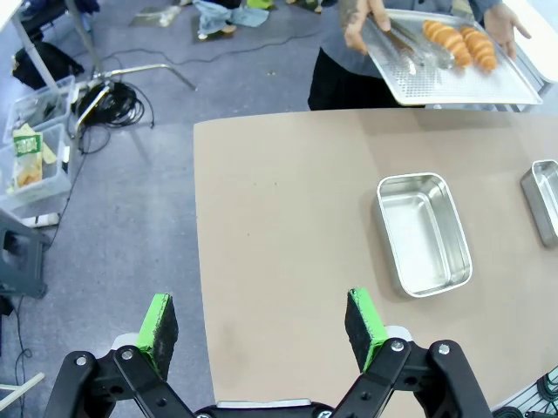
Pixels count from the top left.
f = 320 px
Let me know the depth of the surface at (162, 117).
1.65 m
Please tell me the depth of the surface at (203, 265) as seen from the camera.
0.46 m
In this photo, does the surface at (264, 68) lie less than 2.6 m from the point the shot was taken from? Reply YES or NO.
YES
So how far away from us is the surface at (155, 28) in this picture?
1.97 m
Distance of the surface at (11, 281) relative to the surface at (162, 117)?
1.17 m
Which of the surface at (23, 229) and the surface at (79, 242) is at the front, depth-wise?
The surface at (23, 229)
